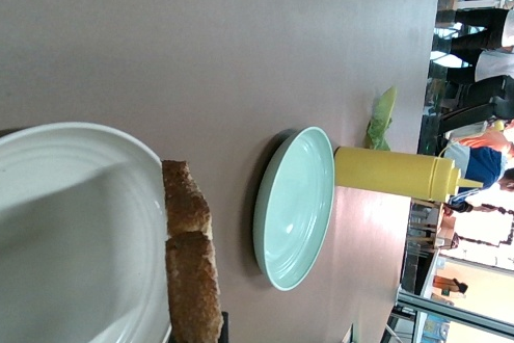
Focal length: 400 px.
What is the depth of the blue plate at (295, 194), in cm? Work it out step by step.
Physical span: about 19.8 cm
Edges: (277, 288), (309, 127)
Apparent span = sqrt((309 - 277)^2 + (288 - 127)^2) = 164 px
Depth = focal length * physical span / apparent span = 400 * 19.8 / 164 = 48.3 cm
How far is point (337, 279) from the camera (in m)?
0.773
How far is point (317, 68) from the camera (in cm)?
53.4
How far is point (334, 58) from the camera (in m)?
0.583
